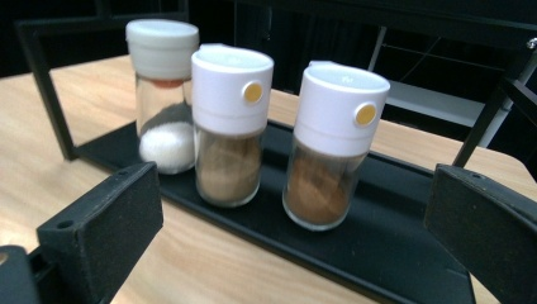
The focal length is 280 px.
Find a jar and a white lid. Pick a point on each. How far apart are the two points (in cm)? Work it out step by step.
Jar: pixel (232, 70), depth ≈ 17.8 cm
White lid: pixel (343, 91), depth ≈ 17.1 cm
Gap in the image plane ≈ 7.2 cm
Depth gap = 17.8 - 17.1 = 0.7 cm
Straight-line distance = √(gap in the image plane² + depth gap²) = √(7.2² + 0.7²) = 7.2 cm
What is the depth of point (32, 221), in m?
0.226
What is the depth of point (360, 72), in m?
0.205
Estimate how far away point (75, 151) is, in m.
0.289
